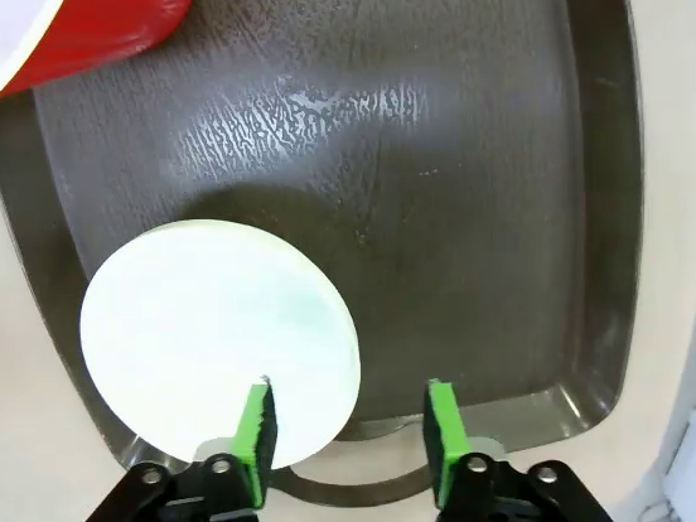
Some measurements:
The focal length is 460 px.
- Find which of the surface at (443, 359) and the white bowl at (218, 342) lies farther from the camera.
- The surface at (443, 359).
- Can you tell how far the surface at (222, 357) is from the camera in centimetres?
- Approximately 16.3 centimeters.
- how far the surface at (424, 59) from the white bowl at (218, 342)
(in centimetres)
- Approximately 13.7 centimeters.
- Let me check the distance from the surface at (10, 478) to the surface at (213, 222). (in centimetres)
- Approximately 34.5 centimeters.
